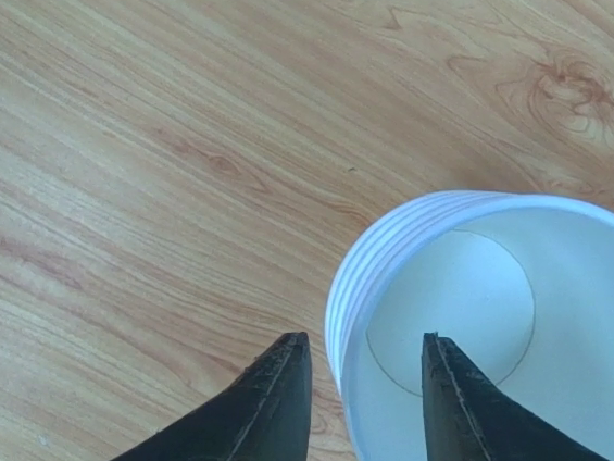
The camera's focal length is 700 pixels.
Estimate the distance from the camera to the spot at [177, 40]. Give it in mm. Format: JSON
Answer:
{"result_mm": 307}
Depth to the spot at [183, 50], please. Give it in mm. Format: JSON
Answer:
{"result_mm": 308}
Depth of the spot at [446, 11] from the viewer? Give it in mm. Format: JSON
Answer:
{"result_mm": 309}
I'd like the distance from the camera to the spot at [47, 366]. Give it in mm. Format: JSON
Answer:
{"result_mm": 315}
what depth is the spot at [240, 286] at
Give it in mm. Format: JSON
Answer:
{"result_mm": 314}
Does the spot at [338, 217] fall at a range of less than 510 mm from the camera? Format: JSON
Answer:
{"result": true}
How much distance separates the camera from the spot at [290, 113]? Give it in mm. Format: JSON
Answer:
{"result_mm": 310}
